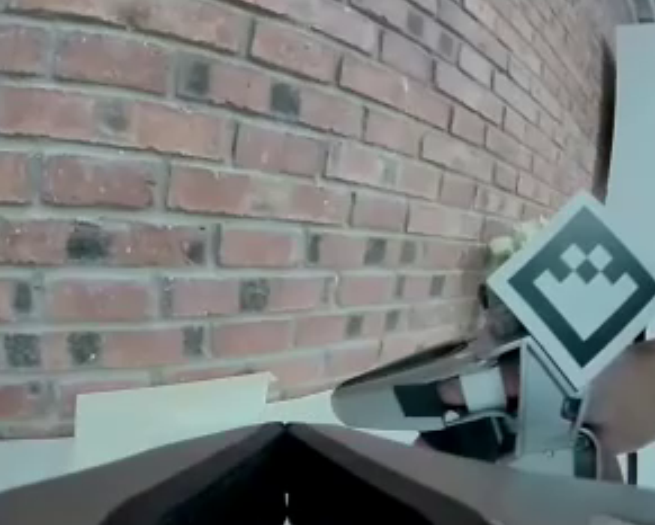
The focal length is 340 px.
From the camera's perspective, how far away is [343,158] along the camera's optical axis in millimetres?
441

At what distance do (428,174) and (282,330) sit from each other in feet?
1.134

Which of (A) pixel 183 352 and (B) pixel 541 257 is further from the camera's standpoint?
(A) pixel 183 352

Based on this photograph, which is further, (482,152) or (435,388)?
(482,152)

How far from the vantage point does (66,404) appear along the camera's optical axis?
0.985 ft

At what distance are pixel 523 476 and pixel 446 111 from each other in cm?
58.5

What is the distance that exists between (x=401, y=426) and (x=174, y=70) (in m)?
0.365

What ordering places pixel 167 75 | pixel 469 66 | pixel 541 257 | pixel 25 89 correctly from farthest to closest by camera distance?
pixel 469 66 → pixel 167 75 → pixel 25 89 → pixel 541 257

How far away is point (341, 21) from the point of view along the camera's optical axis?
386mm

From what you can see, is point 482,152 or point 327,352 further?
point 482,152

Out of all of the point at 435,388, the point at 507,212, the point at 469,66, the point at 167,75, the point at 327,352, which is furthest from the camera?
the point at 507,212

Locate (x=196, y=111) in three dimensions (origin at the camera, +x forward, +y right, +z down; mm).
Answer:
(318, -133, -158)

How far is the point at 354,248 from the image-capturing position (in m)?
0.491

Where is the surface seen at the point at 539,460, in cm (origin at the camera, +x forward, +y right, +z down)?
(15.5, 11.6, 10.6)

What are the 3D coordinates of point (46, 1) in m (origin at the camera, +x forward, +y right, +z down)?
(0.203, -0.251, -0.243)

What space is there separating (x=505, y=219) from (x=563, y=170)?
41.2 centimetres

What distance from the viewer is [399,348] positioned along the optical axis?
61.9cm

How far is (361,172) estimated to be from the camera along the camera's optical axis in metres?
0.465

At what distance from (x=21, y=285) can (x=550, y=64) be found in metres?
1.170

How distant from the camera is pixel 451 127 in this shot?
559mm

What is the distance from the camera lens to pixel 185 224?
0.342 m

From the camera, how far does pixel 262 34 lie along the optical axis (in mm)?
335

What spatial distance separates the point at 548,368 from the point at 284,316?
13.75 inches
